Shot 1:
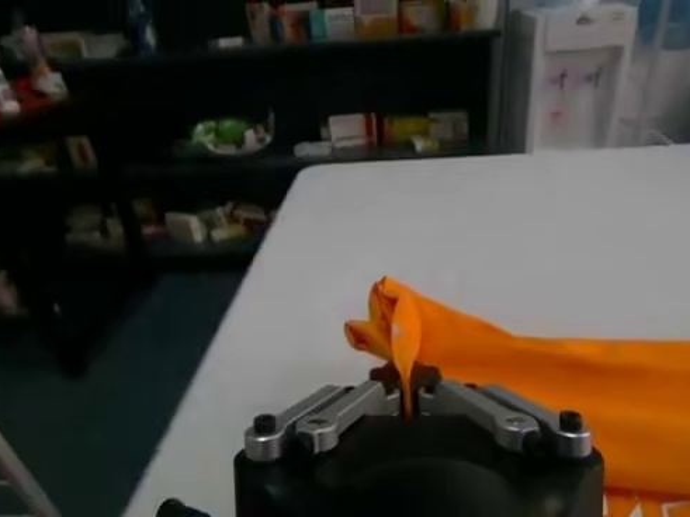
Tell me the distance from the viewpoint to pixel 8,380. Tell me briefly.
Approximately 1.56 meters.
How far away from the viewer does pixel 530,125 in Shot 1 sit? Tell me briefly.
1.43 meters from the camera.
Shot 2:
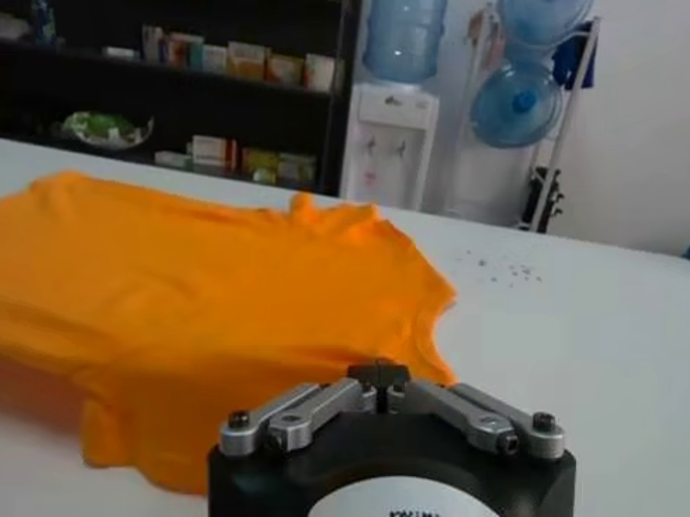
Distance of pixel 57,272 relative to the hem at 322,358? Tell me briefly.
approx 0.28 meters
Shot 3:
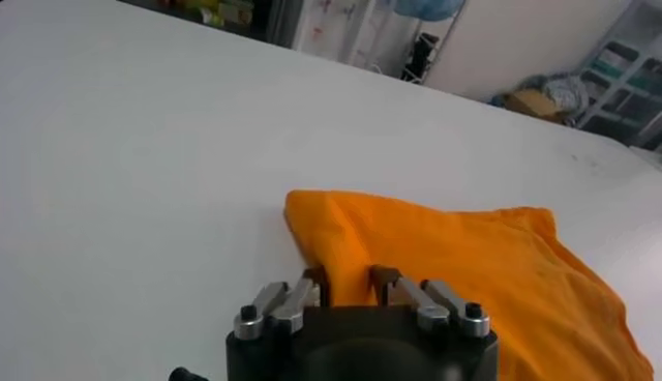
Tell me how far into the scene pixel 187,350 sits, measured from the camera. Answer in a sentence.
I'd say 0.17 meters.
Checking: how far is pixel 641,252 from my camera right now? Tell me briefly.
Depth: 0.44 meters.
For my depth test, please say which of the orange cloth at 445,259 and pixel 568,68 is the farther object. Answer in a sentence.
Pixel 568,68 is more distant.
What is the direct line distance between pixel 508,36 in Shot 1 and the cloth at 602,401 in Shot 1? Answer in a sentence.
My estimate is 1.54 meters.
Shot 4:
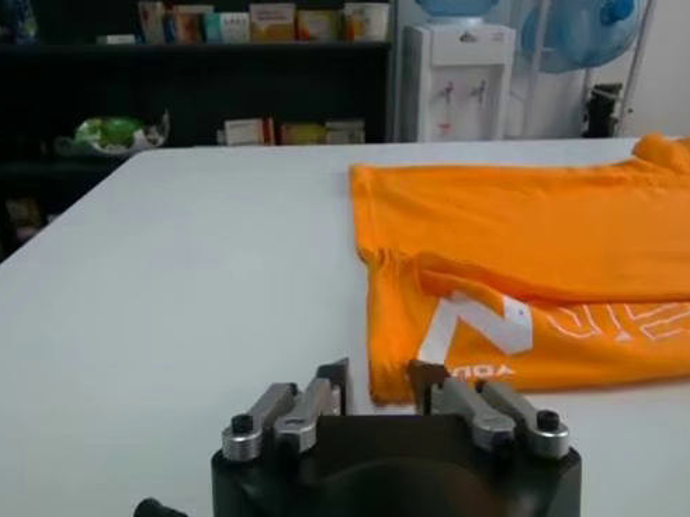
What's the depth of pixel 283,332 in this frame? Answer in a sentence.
Its depth is about 0.27 meters.
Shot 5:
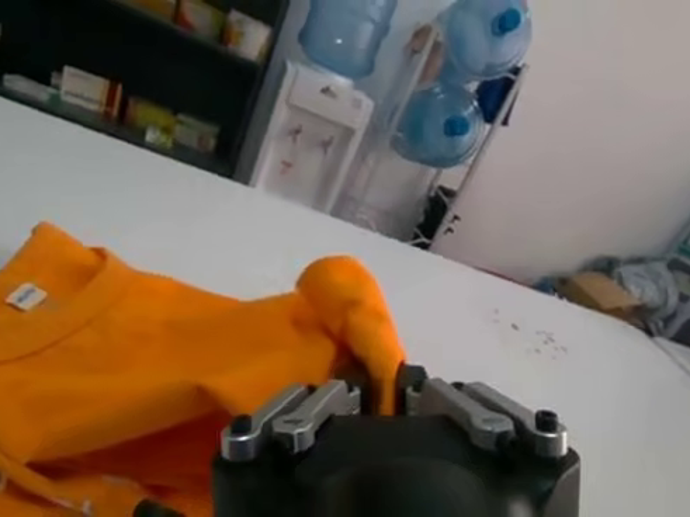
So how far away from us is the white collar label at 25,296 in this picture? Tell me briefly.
Somewhere near 0.26 meters.
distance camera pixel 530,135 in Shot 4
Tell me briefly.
Somewhere near 1.88 meters.
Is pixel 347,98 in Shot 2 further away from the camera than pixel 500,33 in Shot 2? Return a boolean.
true
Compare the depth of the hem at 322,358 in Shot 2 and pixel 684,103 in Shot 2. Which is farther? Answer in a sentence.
It would be pixel 684,103 in Shot 2.
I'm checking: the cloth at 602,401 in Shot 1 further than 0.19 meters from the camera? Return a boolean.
true
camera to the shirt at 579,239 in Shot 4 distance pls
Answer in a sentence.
The depth is 0.36 meters.
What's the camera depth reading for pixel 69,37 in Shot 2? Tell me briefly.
Approximately 1.97 meters.
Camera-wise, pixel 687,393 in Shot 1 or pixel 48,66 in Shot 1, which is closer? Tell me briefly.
Going with pixel 687,393 in Shot 1.
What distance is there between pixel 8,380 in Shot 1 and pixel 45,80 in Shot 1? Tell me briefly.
Straight line: 0.96 meters.
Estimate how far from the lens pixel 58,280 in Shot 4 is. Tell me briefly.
Somewhere near 0.33 meters.
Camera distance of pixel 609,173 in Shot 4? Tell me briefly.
0.46 meters from the camera.
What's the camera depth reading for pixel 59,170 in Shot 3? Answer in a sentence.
I'd estimate 0.22 meters.
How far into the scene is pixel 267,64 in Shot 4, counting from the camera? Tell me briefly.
Close to 1.69 meters.
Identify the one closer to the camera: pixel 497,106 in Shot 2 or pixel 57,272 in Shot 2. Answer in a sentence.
Pixel 57,272 in Shot 2 is closest.
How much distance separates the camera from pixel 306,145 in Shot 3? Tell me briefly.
Depth: 0.35 meters.
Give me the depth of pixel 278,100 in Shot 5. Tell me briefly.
1.40 meters or so.
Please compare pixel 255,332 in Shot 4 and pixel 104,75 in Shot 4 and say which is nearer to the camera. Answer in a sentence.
The closer one is pixel 255,332 in Shot 4.
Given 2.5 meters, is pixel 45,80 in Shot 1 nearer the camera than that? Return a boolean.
true
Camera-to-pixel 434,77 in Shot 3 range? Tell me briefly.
2.09 meters.
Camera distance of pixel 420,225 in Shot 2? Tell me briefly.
Estimated at 0.68 meters.
